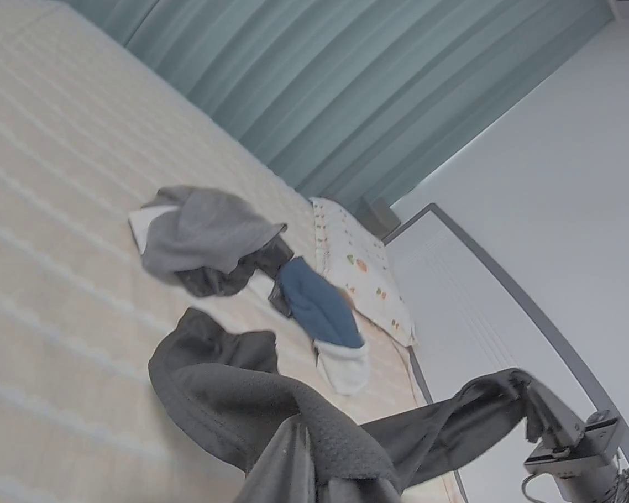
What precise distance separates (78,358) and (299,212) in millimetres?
975

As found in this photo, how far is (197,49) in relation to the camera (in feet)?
3.954

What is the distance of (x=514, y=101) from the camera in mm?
1422

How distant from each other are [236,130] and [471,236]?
1251mm

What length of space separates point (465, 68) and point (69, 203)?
181.3 centimetres

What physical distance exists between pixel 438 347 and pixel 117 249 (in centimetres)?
93.6

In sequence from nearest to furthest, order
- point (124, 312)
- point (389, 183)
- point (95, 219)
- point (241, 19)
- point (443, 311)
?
point (124, 312)
point (95, 219)
point (443, 311)
point (241, 19)
point (389, 183)

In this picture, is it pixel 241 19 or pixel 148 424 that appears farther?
pixel 241 19

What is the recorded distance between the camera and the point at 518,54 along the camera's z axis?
4.169ft

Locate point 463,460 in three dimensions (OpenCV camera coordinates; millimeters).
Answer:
(138, 189, 204)

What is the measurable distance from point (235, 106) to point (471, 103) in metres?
1.307

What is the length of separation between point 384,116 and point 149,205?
54.81 inches

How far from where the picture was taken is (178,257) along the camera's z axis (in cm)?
37.8

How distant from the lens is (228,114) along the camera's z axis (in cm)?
138.8

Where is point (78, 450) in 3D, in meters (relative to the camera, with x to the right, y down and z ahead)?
(-0.208, 0.170, 0.169)

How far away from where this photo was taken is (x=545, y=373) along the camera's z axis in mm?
584

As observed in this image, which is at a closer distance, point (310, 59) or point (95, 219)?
point (95, 219)

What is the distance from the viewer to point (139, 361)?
28.0 centimetres

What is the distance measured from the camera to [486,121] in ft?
4.880

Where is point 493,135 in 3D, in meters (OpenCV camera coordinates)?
(1.017, -0.681, 1.425)

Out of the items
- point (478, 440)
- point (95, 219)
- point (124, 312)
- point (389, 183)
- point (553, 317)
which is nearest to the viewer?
point (478, 440)

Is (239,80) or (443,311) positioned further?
(239,80)

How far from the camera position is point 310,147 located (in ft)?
4.992
